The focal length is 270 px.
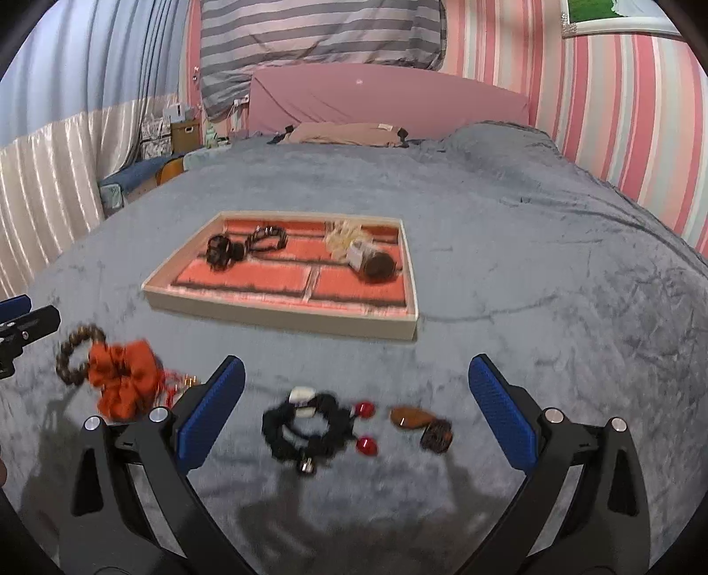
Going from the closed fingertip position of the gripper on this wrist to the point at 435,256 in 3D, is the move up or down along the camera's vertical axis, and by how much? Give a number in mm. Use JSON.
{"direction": "up", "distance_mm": 76}

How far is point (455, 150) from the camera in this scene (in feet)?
4.237

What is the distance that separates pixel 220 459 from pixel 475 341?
0.273 meters

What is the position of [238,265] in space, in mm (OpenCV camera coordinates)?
(-168, -24, 375)

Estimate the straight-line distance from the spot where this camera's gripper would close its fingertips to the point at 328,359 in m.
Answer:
0.130

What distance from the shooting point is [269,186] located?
69.8cm

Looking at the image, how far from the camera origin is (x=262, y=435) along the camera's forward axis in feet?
0.593

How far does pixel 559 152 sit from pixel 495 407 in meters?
1.731

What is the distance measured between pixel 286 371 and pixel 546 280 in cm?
40.5

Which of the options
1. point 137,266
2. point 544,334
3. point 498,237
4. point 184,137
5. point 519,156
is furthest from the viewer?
point 184,137

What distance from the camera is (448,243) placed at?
464 millimetres

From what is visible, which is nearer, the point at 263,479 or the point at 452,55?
the point at 263,479

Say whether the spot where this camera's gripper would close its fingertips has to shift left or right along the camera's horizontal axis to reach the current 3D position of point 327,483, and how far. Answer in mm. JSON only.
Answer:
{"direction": "left", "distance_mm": 20}

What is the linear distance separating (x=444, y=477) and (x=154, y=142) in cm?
229.9

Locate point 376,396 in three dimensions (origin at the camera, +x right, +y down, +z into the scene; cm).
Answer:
(2.0, 9.9, 22.2)

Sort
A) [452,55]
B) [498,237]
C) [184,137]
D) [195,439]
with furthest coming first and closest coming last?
[184,137], [452,55], [498,237], [195,439]

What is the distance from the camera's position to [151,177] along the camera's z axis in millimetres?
1422

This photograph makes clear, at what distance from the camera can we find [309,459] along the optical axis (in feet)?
0.520

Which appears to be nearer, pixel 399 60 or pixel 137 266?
pixel 137 266

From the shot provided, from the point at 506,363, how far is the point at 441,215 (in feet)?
1.300

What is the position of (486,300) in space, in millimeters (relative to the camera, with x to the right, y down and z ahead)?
(178, 26, 336)

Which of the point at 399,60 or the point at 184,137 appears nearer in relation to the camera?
the point at 399,60

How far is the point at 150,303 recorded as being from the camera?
28.0 cm

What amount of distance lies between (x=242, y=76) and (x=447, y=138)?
1510 millimetres

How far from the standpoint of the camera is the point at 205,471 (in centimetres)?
14.6

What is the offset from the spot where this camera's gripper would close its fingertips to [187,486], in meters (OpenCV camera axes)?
(-0.039, 0.010, -0.089)

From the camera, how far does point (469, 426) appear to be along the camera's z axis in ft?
0.639
